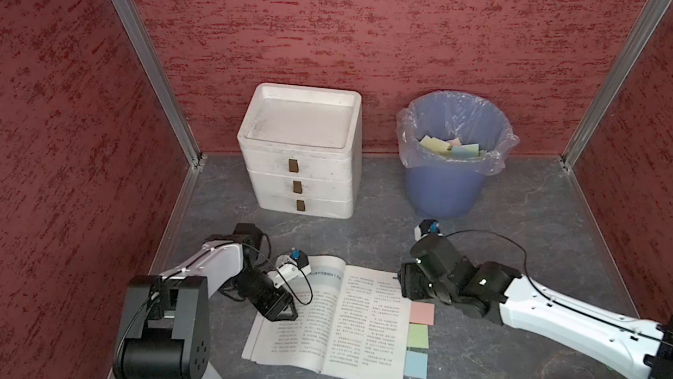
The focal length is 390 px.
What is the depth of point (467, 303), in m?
0.579
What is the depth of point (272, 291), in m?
0.807
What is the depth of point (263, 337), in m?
0.856
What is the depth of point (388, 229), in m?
1.049
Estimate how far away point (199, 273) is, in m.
0.527
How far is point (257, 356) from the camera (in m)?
0.847
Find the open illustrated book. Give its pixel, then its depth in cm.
(352, 323), 88.5 cm
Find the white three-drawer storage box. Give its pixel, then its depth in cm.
(303, 156), 91.1 cm
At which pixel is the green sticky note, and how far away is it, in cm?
(417, 337), 87.8 cm
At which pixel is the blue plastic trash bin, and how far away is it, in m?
(449, 160), 0.846 m
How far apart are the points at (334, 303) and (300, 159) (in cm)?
34.2
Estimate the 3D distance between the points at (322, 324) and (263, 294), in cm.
15.6
